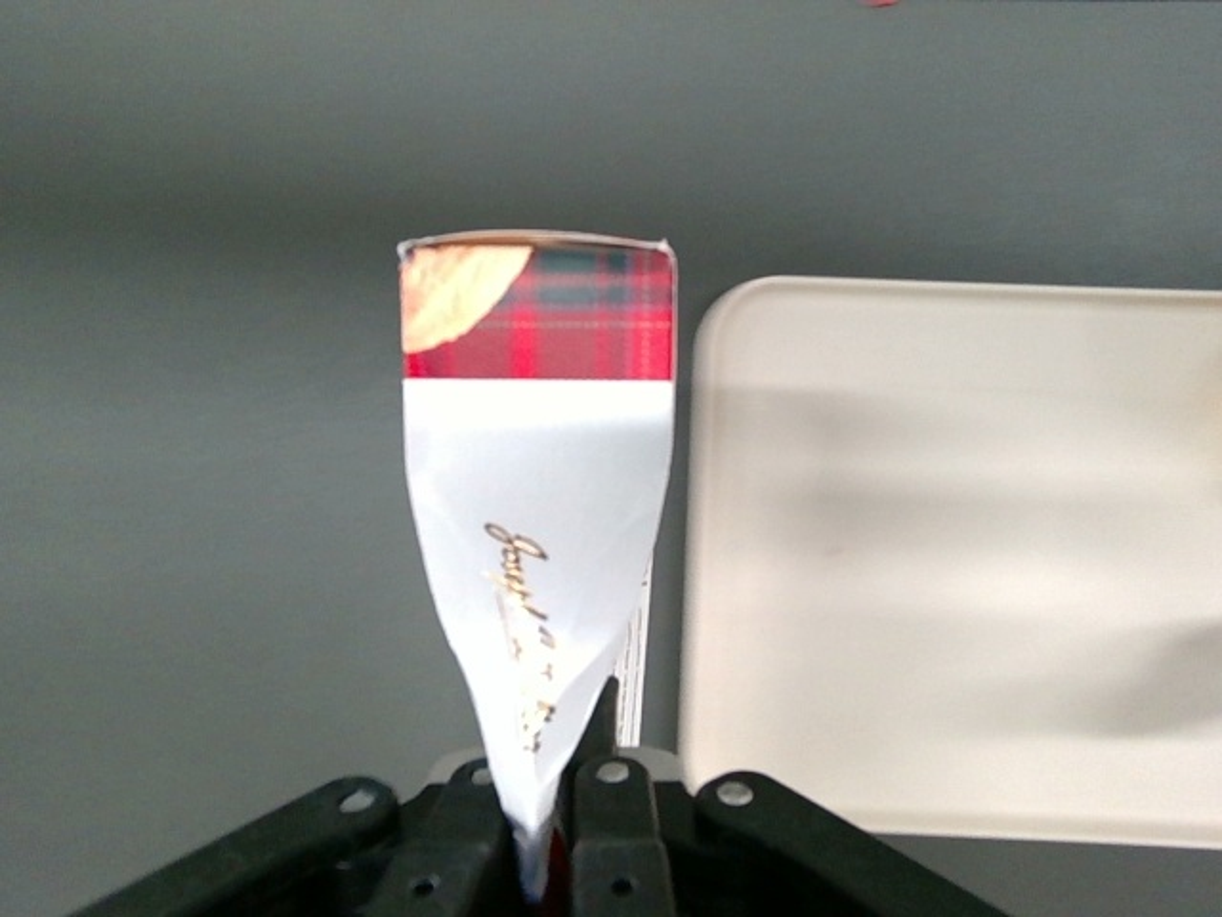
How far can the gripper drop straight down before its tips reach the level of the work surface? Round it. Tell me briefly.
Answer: The fingertips are 8 inches off the work surface.
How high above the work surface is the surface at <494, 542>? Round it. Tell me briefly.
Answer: The surface at <494, 542> is 10 inches above the work surface.
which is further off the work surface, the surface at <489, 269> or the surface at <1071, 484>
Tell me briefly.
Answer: Of the surface at <489, 269> and the surface at <1071, 484>, the surface at <489, 269> is higher.
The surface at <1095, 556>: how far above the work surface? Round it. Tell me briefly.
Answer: Relative to the work surface, the height of the surface at <1095, 556> is 0 inches.
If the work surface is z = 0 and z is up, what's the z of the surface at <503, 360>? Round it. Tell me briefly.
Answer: The surface at <503, 360> is 10 inches above the work surface.
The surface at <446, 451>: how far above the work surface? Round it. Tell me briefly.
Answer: Measured up from the work surface, the surface at <446, 451> is at 10 inches.
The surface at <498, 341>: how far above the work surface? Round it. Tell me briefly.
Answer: Measured up from the work surface, the surface at <498, 341> is at 10 inches.
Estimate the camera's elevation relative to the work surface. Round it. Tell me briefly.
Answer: The lens's height over the work surface is 14 inches.
